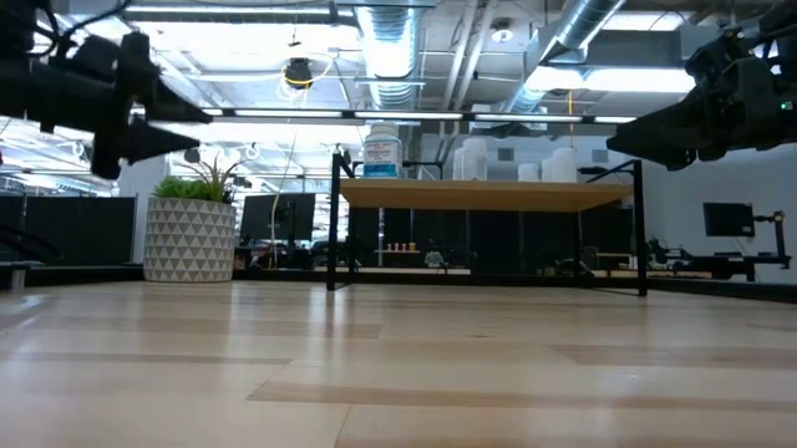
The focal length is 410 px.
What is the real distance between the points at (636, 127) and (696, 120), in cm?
4.8
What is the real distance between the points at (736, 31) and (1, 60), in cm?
65.2
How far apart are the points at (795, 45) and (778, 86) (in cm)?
4.7
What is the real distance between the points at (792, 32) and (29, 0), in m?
0.707
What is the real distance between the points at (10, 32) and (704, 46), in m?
0.646
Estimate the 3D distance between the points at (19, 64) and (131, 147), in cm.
11.4
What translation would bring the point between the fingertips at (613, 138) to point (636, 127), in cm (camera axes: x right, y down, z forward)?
0.5, -0.4, -3.5
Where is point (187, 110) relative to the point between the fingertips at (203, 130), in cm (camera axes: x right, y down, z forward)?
0.2, -1.3, -4.0
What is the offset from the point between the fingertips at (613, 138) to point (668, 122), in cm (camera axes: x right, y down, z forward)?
2.7, -0.5, -4.7
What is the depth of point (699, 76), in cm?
42.3
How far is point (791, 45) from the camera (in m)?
0.380
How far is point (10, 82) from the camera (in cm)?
35.5
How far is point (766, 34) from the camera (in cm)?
35.9
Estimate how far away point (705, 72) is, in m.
0.410
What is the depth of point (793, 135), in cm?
36.3
